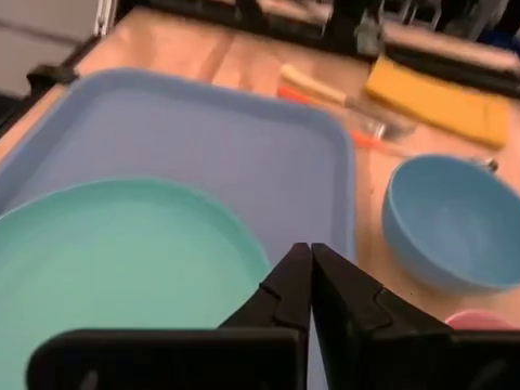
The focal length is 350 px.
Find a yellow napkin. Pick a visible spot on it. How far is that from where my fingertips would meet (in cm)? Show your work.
Where the fingertips would meet: pixel (307, 256), depth ~ 10.9 cm
Yellow napkin: pixel (468, 112), depth ~ 56.4 cm
Ahead = object depth - fingertip depth = 56.4 - 10.9 = 45.5 cm
Right of the fingertips ~ 30.7 cm
Down from the fingertips ~ -15.6 cm
Straight-line distance = sqrt(ahead**2 + right**2 + down**2) = sqrt(45.5**2 + 30.7**2 + (-15.6)**2) = 57.1 cm
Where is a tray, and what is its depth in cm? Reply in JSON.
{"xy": [254, 147], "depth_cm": 43.6}
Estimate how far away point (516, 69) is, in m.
0.668
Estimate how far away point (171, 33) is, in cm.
58.3
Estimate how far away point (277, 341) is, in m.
0.034
